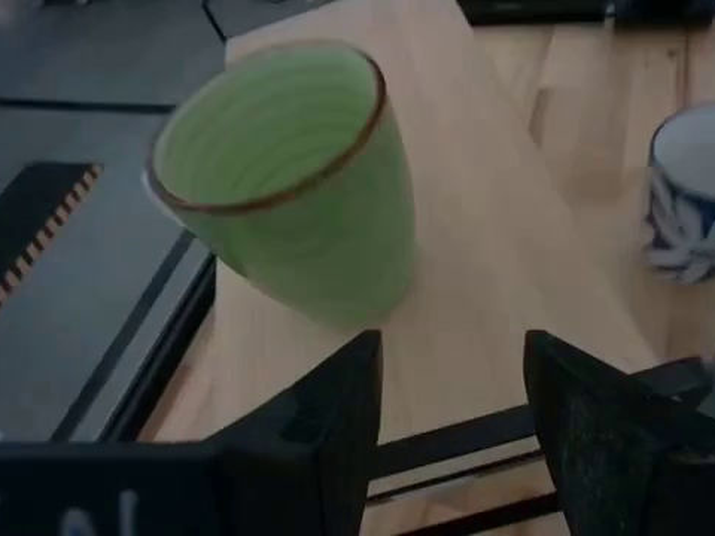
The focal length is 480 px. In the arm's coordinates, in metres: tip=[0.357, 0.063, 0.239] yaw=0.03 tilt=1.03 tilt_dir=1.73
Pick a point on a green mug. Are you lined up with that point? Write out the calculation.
Green mug: pixel (276, 173)
Going straight down, the gripper lands at: (489, 444)
Error right in the image ≈ -0.077 m
Error up in the image ≈ 0.108 m
Image right, in the arm's axes = (cos(yaw), sin(yaw)) = (cos(0.03), sin(0.03)) = (1.000, 0.030)
Image up, in the arm's axes = (-sin(yaw), cos(yaw)) = (-0.030, 1.000)
Move = error right × image right + error up × image up = -0.077 × (1.000, 0.030) + 0.108 × (-0.030, 1.000) = (-0.080, 0.106) m
Target = tip + move = (0.357, 0.063) + (-0.080, 0.106) = (0.277, 0.169) m
Distance to move = √((-0.080)² + 0.106²) = 0.133 m
Lined up (within 0.02 m)? 0.133 ≥ 0.02, so no
